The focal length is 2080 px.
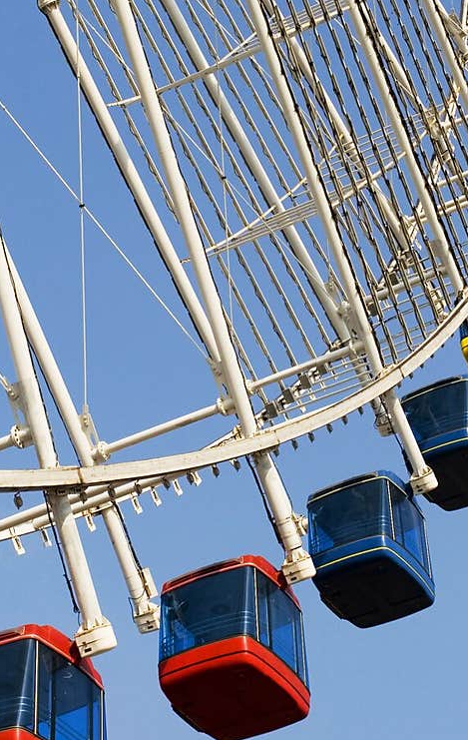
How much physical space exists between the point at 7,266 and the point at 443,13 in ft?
55.5

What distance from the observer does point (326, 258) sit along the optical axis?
2899 centimetres

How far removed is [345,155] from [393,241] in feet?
4.47

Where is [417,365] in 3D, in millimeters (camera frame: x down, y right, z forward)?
(-63, 2296, 26047)

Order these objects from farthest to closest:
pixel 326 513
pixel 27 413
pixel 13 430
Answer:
1. pixel 326 513
2. pixel 13 430
3. pixel 27 413

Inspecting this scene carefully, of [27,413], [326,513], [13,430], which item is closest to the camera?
[27,413]

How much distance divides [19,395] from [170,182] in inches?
157

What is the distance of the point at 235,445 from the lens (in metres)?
21.2

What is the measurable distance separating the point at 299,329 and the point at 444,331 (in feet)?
7.69

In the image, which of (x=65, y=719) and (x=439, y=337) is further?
(x=439, y=337)

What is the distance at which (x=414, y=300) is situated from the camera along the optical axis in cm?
2765

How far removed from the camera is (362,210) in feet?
86.8

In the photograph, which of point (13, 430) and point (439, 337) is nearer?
point (13, 430)

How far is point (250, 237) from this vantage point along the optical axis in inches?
1174

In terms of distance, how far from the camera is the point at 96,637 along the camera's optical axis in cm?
1874

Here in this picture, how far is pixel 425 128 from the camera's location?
30.3 m

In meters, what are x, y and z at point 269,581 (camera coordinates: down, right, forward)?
(2.19, 0.37, 21.64)

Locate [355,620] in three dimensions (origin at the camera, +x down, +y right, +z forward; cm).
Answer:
(314, 153, 2631)

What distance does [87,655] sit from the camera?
18.8 metres

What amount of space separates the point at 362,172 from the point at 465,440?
4.46 meters

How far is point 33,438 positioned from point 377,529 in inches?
316

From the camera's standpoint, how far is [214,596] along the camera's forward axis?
21.1m

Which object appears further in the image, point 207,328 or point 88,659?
point 207,328
